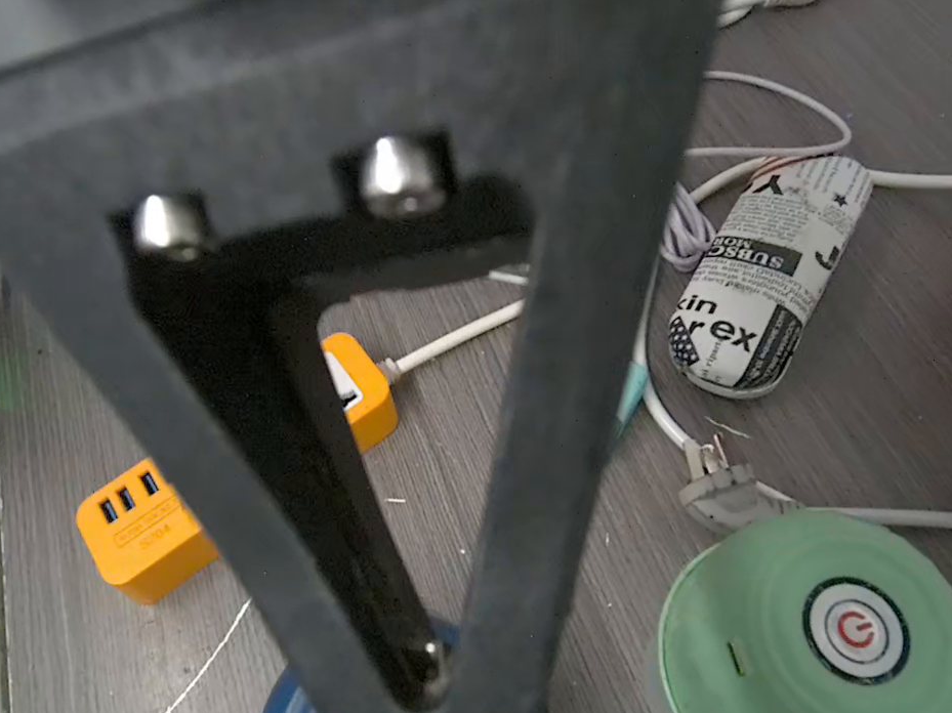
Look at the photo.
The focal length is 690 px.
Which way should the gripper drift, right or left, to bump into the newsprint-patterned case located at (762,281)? Right.
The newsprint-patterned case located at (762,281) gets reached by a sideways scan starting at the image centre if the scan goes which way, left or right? Right.
